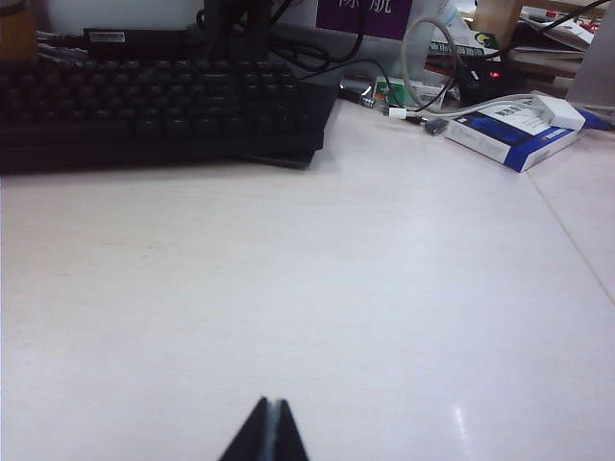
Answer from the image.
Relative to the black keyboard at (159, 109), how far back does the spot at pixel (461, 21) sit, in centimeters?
approx. 25.7 centimetres
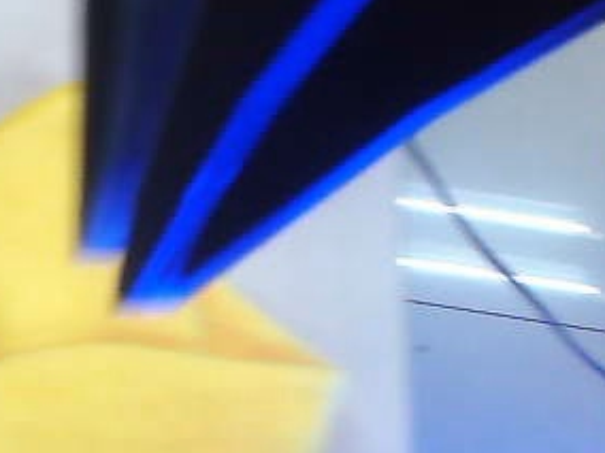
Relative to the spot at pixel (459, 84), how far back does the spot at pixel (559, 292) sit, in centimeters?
approx. 122.8 centimetres
